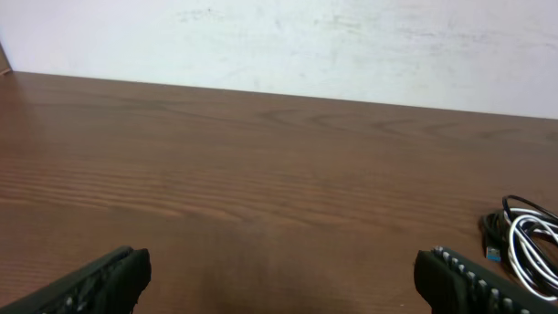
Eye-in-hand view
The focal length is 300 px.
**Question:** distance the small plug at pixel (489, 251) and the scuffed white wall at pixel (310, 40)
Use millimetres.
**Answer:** 421 mm

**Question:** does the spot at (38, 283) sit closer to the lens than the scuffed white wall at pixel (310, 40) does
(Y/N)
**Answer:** Y

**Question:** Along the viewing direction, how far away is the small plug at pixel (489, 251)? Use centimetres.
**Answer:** 30 cm

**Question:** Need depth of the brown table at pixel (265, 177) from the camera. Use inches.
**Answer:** 15 in

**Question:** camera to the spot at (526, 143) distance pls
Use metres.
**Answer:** 0.49 m

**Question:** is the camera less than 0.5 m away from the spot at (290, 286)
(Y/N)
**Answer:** Y

